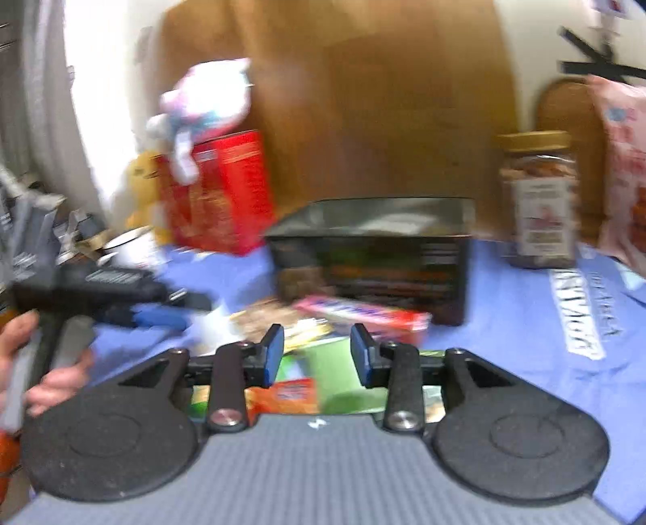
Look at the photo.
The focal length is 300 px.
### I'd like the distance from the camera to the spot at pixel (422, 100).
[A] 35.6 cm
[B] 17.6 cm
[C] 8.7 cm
A

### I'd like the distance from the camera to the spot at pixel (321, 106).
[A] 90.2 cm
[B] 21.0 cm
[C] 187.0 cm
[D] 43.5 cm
D

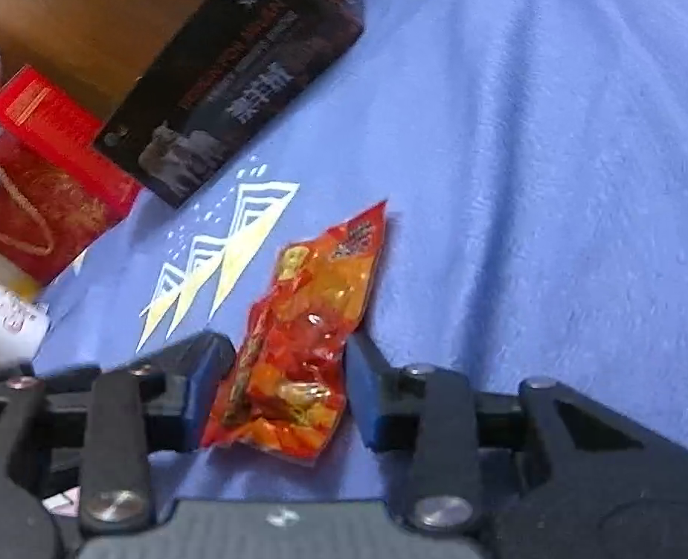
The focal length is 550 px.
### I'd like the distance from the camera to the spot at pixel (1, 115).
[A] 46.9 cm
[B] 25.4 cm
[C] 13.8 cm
A

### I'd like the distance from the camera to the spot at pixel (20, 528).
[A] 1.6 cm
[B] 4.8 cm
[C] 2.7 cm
B

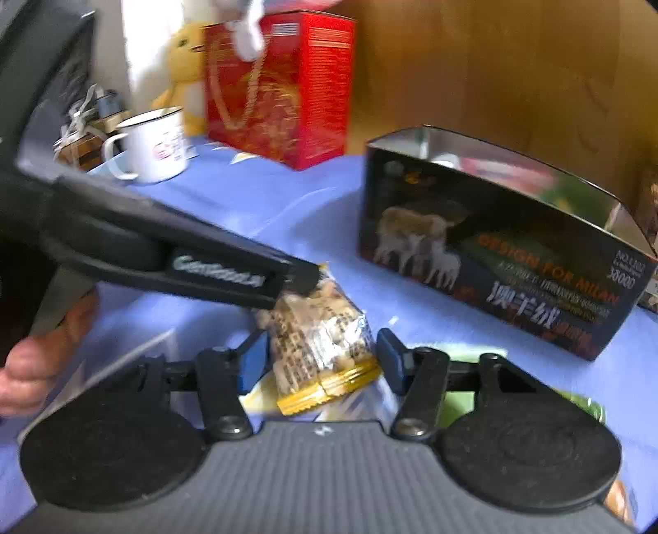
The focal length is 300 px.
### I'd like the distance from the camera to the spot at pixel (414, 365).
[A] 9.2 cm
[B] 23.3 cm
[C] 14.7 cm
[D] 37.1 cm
A

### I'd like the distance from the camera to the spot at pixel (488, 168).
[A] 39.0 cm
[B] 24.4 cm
B

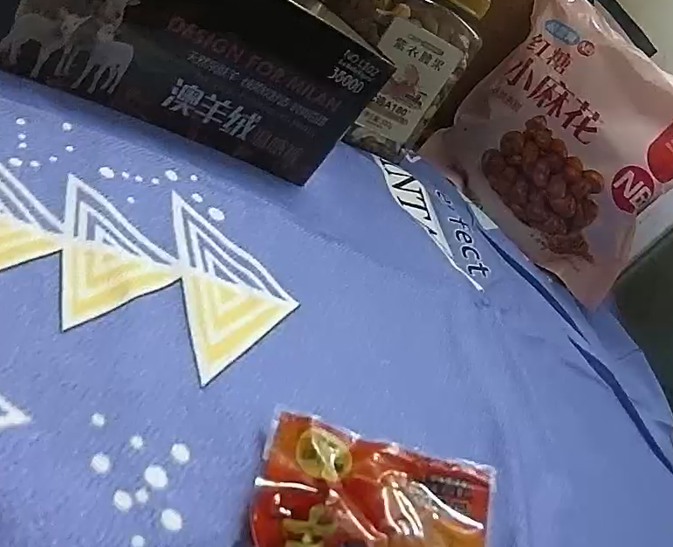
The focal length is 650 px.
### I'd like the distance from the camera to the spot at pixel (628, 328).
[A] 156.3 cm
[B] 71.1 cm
B

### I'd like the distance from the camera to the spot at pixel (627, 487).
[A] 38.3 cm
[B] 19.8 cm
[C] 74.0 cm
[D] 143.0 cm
A

